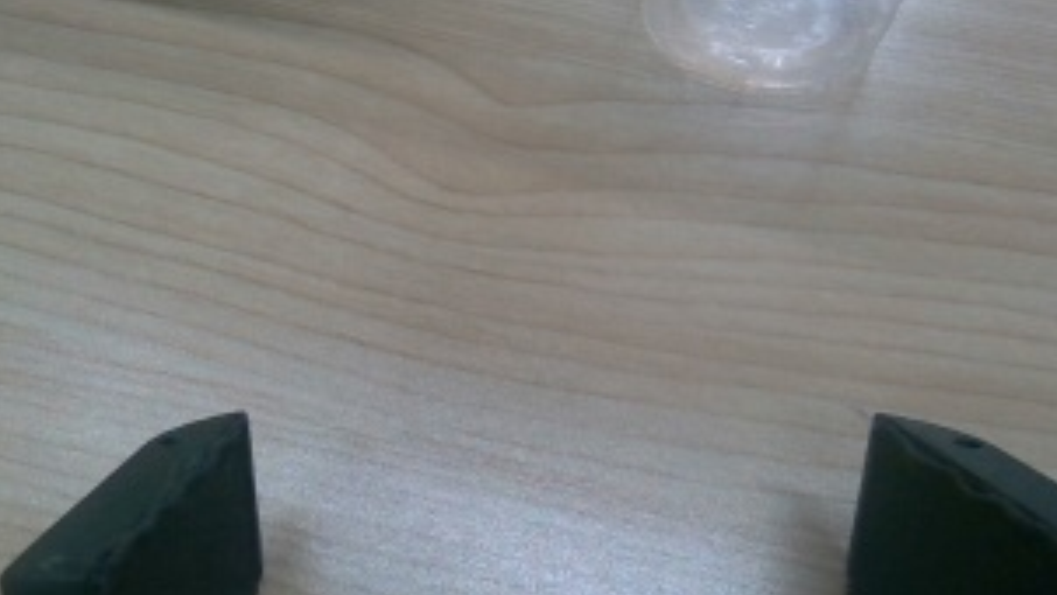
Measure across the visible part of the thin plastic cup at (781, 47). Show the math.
Physical span ≈ 4.2 cm
Opposite edges: (659, 47), (873, 47)
Span in pixels = 873 − 659 = 214 px
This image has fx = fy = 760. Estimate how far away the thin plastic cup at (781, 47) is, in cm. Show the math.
Distance = focal length × physical span ÷ span in pixels = 760 × 4.2 ÷ 214 = 14.9 cm
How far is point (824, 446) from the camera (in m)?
0.112
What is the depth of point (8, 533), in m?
0.106
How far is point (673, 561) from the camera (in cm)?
10.4
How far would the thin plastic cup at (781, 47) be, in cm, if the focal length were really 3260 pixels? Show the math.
Distance = focal length × physical span ÷ span in pixels = 3260 × 4.2 ÷ 214 = 64.0 cm
